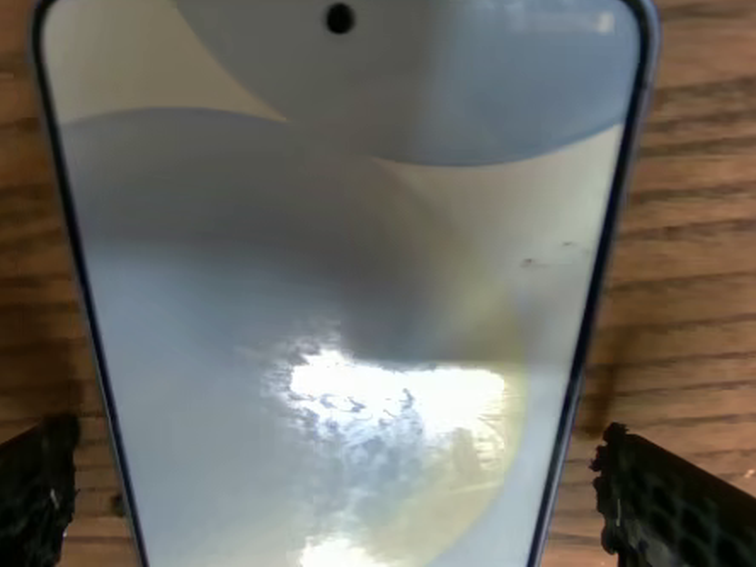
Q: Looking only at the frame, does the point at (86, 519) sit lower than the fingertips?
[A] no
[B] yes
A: [B]
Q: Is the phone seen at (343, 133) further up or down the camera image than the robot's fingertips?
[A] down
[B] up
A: [B]
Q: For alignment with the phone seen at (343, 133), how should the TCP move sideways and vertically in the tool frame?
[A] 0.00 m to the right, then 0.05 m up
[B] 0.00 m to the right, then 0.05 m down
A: [A]
